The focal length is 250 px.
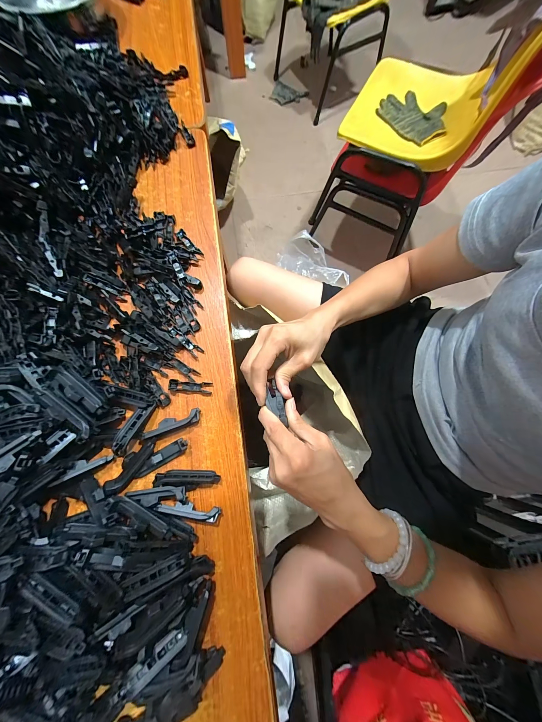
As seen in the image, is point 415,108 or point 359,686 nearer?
point 359,686

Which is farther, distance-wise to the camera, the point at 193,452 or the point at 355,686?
the point at 355,686

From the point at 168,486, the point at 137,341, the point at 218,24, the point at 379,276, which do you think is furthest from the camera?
the point at 218,24

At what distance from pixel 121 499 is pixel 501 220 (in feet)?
1.57

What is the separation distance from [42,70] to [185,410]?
464mm

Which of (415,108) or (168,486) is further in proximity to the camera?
(415,108)

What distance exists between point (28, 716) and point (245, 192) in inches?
54.66

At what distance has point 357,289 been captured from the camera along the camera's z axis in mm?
328

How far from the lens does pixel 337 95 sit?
4.399ft

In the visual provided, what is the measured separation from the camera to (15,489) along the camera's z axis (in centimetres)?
23.5

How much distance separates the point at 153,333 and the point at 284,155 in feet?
4.43

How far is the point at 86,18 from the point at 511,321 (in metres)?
0.81

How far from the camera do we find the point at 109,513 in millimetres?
261

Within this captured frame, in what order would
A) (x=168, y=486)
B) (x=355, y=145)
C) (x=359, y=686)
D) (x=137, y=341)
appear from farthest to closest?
(x=355, y=145)
(x=359, y=686)
(x=137, y=341)
(x=168, y=486)

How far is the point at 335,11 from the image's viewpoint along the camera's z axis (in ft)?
3.36

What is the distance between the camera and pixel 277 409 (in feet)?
0.85

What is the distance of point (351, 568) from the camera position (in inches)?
13.35

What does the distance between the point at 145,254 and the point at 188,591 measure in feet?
1.32

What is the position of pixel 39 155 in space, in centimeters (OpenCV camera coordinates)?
(-30.9, -27.4, 33.1)

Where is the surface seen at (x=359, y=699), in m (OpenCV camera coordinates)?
(0.157, 0.604, 0.442)

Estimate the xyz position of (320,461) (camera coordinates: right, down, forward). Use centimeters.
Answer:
(4.3, 8.8, 21.8)

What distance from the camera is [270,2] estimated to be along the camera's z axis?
1.39m

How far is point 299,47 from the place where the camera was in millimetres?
1368
